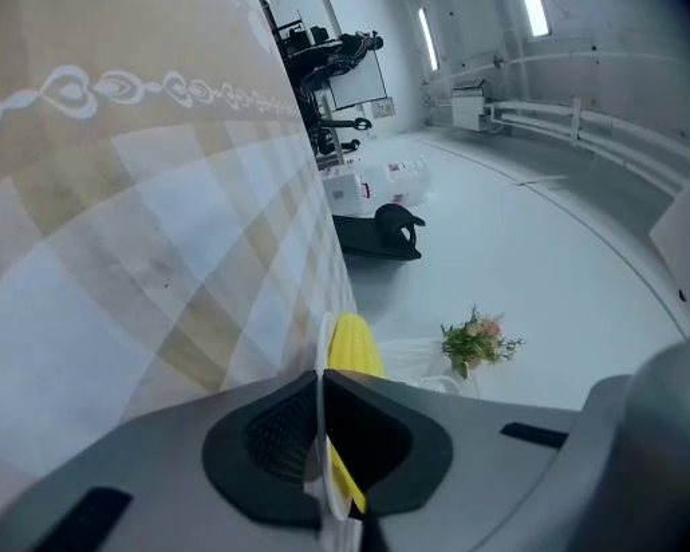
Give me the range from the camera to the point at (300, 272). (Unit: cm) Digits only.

17.2

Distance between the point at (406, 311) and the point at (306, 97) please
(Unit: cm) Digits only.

218.0

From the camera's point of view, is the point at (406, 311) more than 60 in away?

No.

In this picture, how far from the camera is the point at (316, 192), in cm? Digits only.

29.9

